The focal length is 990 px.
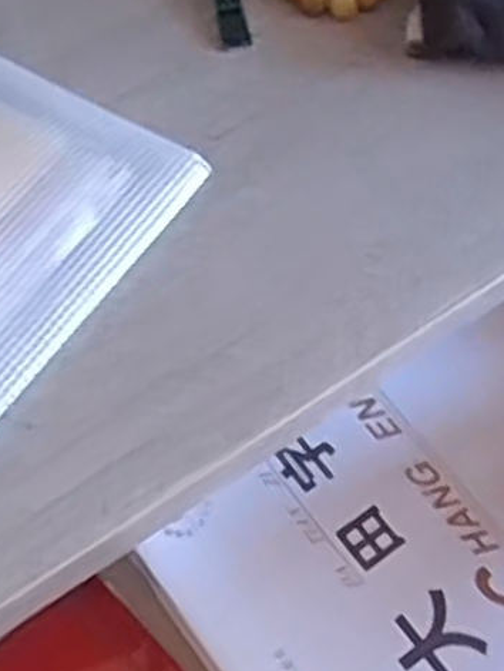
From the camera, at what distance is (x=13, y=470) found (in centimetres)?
30.4

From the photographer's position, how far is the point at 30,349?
1.053 feet

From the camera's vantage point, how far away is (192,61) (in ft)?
1.325

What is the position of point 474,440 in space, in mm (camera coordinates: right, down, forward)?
(99, 47, 439)

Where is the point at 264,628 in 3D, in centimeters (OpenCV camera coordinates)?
(0.5, 11.5, 38.7)

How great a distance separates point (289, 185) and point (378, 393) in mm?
119

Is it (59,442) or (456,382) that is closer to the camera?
(59,442)

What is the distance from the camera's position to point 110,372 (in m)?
0.326

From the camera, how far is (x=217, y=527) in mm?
409

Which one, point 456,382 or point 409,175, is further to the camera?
point 456,382

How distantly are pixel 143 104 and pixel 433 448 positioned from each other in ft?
0.628

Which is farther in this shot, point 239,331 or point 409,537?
point 409,537

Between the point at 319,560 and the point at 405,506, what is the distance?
45 millimetres

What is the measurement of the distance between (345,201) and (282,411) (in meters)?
0.091

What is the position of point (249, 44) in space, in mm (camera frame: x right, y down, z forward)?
(-1, -119, 410)

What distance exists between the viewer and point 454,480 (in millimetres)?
431

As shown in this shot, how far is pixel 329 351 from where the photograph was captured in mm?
335

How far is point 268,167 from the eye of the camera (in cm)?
37.6

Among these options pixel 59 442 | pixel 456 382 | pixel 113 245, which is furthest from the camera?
pixel 456 382

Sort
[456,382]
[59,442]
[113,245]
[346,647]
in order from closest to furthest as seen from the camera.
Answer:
[59,442]
[113,245]
[346,647]
[456,382]

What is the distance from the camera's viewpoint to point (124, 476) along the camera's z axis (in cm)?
30.7

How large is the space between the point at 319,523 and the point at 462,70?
0.635ft

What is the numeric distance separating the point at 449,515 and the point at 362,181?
148 millimetres
